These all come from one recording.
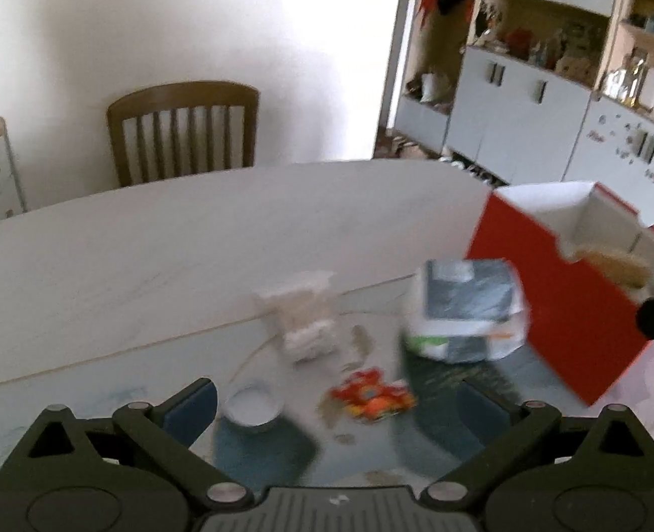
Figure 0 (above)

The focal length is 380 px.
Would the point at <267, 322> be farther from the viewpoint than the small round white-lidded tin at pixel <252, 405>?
yep

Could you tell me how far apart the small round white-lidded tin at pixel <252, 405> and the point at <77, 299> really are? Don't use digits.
twenty-one centimetres

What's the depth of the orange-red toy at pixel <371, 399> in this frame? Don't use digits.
twenty-five centimetres

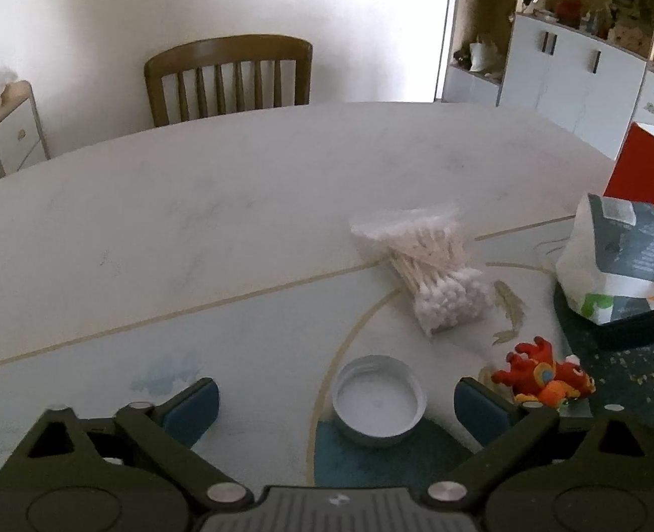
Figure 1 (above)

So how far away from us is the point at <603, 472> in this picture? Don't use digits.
five centimetres

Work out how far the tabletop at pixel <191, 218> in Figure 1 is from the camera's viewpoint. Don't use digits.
twenty-six centimetres

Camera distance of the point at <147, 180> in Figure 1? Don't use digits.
thirty centimetres

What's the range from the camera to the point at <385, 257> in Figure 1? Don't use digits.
twenty-three centimetres

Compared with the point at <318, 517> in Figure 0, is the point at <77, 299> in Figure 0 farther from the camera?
yep

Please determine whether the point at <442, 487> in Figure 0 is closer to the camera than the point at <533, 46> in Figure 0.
yep

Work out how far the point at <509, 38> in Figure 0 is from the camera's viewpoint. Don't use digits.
two hundred eleven centimetres

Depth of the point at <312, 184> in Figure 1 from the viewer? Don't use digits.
twenty-nine centimetres

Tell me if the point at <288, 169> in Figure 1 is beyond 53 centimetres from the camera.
nope

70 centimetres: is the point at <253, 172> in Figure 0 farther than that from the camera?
nope

